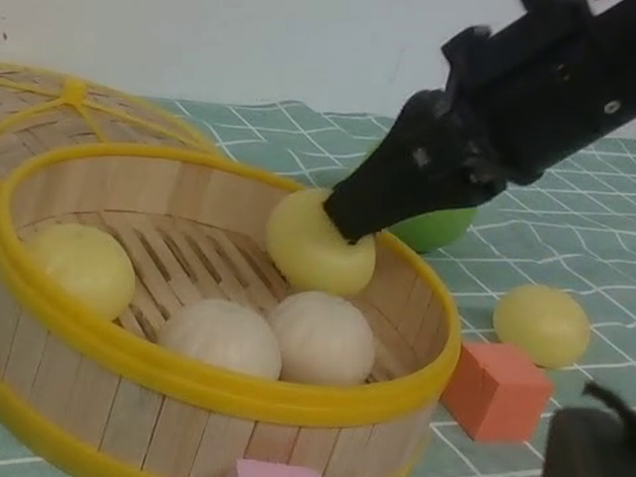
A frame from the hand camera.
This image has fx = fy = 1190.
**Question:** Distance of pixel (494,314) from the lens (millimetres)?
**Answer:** About 699 millimetres.

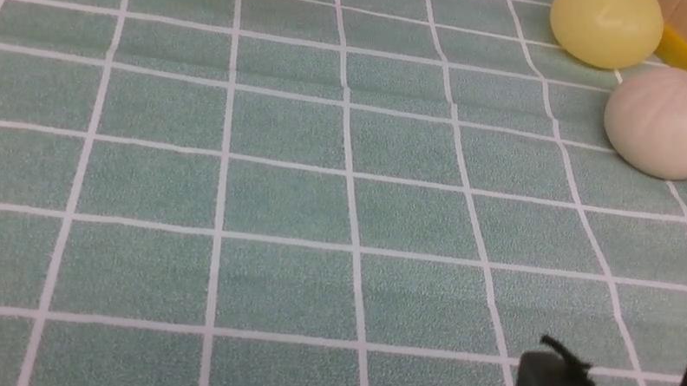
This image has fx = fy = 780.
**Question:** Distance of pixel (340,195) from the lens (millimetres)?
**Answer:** About 282 millimetres.

